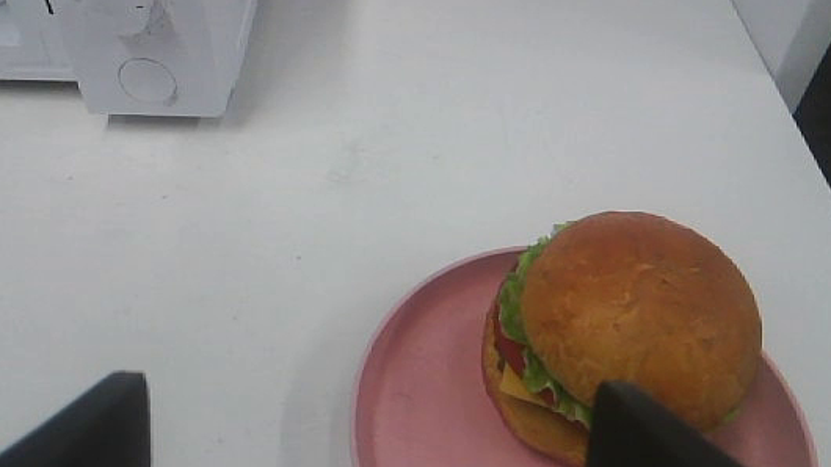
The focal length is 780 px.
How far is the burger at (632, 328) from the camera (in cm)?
33.9
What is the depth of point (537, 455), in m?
0.372
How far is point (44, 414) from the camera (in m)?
0.395
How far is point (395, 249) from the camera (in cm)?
46.7
